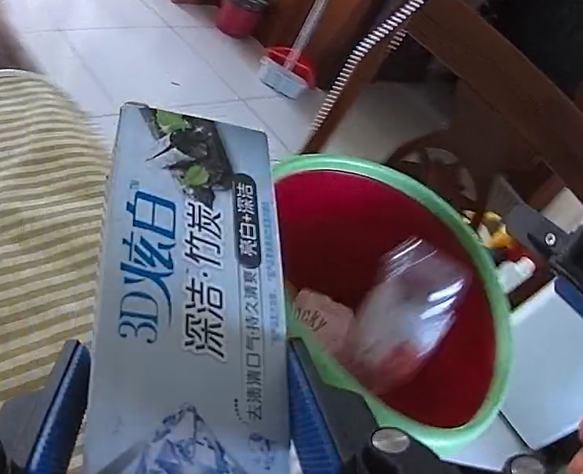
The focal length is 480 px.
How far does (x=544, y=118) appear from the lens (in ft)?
1.739

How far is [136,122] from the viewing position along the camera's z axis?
0.128 metres

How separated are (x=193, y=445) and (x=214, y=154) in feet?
0.263

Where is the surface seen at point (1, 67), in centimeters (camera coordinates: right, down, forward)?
(-24.2, -14.8, 34.0)

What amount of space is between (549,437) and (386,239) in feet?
4.962

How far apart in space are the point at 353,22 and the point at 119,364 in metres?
2.296

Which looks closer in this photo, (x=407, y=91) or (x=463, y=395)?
(x=463, y=395)

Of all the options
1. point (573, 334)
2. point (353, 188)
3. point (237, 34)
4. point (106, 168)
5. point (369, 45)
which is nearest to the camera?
point (106, 168)

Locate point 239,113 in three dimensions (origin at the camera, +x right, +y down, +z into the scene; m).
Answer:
(-0.198, -0.494, 1.877)

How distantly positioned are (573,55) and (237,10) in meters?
2.680

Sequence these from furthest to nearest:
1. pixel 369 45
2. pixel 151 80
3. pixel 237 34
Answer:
pixel 237 34
pixel 151 80
pixel 369 45

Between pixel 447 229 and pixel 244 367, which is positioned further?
pixel 447 229

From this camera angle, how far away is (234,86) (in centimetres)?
199.6

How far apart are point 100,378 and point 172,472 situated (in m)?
0.024

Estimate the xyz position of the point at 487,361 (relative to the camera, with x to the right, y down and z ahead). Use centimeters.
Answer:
(16.1, 9.8, 35.8)

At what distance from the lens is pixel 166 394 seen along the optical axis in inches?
3.69

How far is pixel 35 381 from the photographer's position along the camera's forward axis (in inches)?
8.24

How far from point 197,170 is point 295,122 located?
1.957 m

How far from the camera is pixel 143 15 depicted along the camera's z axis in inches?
82.67

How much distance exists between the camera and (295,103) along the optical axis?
84.64 inches

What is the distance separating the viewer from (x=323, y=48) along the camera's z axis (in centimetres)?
219.4

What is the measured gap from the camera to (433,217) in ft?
1.363

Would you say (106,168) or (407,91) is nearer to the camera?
(106,168)
